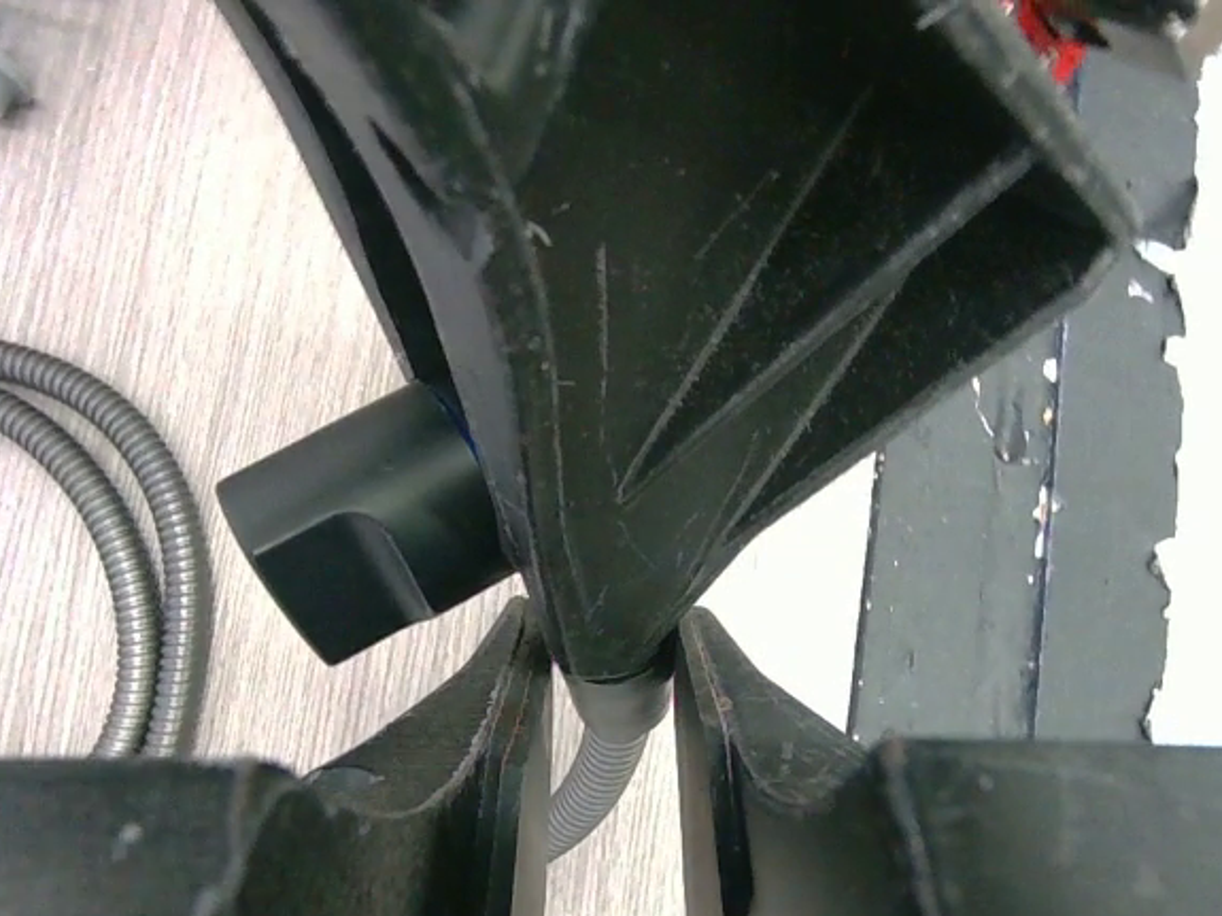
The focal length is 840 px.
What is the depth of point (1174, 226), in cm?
30.4
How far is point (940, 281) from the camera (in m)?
0.083
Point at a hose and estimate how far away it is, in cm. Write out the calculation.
Pixel: (160, 632)
Edge pixels: (28, 349), (190, 737)
Size in the image = √((190 − 28)² + (737 − 349)²) = 420 px
True size ≈ 14.4 cm
Distance from the camera = focal length × true size / size in the image = 840 × 14.4 / 420 = 28.8 cm
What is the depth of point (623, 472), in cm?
8.1
